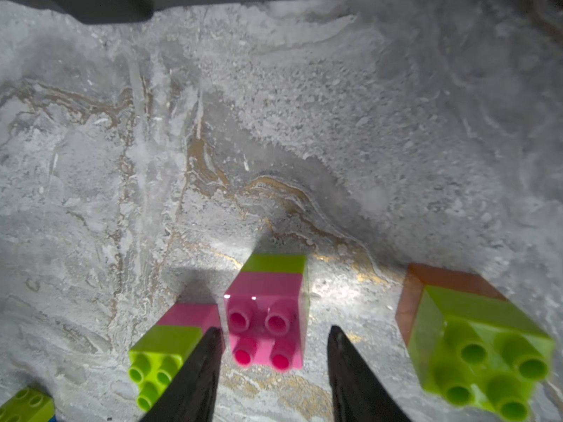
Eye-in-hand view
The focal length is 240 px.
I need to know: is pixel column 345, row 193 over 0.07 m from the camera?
yes

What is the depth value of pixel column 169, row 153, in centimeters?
Roughly 13.0 cm.

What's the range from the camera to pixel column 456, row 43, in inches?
Somewhere near 3.7 in.

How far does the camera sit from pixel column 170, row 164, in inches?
Looks like 5.2 in.

